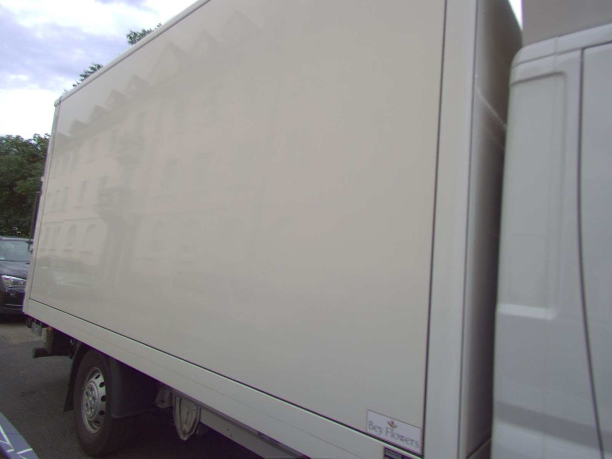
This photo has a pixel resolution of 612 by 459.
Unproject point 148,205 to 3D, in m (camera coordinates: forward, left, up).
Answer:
(2.04, 0.85, 0.13)

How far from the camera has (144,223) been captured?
238 cm

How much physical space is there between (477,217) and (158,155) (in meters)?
1.91

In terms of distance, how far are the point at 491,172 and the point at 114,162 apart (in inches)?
101

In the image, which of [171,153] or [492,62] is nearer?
[492,62]

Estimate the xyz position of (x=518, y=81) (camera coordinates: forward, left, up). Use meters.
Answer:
(1.05, -0.57, 0.39)

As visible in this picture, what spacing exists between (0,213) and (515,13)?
32.9m

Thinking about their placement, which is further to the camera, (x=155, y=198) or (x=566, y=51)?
(x=155, y=198)

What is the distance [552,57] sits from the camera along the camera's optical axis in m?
1.15

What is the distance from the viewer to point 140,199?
221 centimetres

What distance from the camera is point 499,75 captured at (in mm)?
1093

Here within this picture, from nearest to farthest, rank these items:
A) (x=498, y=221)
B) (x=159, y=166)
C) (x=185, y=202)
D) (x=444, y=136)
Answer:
1. (x=498, y=221)
2. (x=444, y=136)
3. (x=185, y=202)
4. (x=159, y=166)

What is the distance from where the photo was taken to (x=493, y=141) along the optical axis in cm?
113

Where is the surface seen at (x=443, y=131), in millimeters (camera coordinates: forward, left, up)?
(1250, -444, 311)

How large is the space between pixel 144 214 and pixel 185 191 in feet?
0.88

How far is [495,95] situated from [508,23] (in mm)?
293

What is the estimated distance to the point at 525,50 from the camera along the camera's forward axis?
3.58 feet

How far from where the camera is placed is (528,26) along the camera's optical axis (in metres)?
1.11

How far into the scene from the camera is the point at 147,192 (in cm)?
236

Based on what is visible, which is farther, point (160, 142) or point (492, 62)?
point (160, 142)

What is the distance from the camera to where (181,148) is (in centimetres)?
226

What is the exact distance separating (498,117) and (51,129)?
4323 mm

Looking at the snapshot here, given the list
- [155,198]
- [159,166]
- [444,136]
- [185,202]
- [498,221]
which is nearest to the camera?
[498,221]
